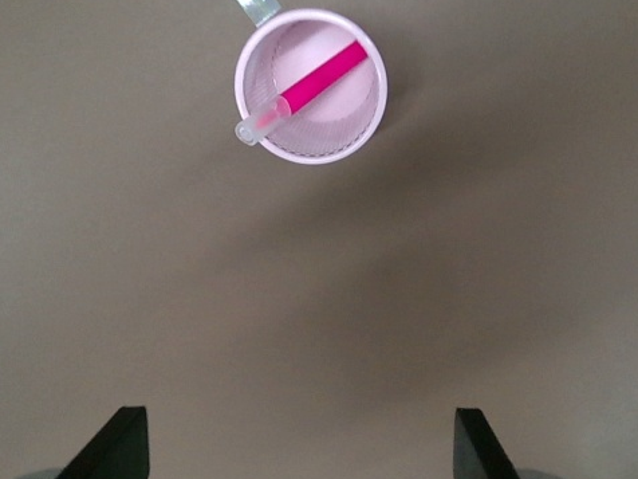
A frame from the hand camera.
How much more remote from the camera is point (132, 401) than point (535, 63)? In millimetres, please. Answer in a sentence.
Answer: That's about 172 millimetres.
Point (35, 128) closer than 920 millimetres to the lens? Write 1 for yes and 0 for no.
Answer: 1
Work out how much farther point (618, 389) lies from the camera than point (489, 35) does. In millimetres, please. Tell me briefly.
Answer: Approximately 128 millimetres.
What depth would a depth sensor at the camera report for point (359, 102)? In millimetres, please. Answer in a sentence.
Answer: It's roughly 381 millimetres from the lens.
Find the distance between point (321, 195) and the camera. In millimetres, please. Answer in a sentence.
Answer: I'd say 429 millimetres.
